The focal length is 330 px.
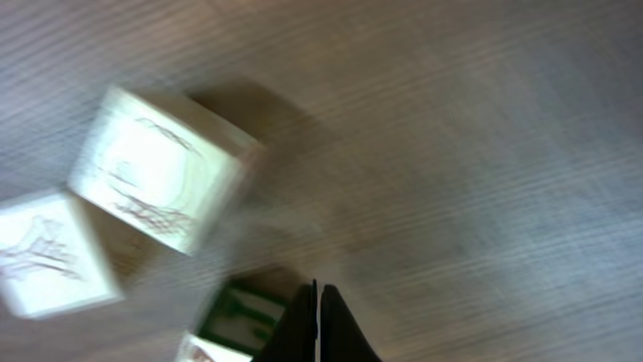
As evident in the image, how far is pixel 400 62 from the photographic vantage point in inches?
3.82

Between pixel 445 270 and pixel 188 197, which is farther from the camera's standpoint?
pixel 445 270

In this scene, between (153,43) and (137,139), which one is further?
(153,43)

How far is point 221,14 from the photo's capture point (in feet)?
0.31

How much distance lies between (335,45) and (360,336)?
0.255ft

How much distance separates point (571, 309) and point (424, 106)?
9.0cm

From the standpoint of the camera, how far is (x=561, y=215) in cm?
10.6

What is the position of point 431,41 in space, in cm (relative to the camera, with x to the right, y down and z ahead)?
(3.3, -4.1, 9.5)

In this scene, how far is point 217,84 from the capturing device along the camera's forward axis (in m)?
0.10

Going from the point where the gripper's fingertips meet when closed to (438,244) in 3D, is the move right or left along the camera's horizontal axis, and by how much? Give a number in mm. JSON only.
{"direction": "right", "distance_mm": 41}

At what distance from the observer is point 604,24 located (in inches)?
3.65

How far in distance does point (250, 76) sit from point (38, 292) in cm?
8.1

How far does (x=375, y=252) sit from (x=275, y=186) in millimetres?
41

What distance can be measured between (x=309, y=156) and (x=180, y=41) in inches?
2.05

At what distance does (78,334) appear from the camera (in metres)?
0.12

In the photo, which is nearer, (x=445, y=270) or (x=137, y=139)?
(x=137, y=139)

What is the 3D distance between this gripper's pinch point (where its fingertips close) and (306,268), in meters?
0.02

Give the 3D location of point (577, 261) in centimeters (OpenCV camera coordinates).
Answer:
(8.8, 2.8, 11.0)

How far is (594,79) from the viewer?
96mm

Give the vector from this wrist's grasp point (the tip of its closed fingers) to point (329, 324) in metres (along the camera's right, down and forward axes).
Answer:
(0.002, -0.005, -0.027)

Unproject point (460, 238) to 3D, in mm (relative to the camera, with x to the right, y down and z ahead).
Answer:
(48, 20, 109)

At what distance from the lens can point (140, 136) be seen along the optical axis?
74 mm

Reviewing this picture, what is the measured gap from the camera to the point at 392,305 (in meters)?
0.12

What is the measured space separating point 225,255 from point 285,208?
2.8cm

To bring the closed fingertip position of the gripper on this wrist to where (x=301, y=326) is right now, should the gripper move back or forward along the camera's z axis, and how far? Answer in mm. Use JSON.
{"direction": "back", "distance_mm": 28}
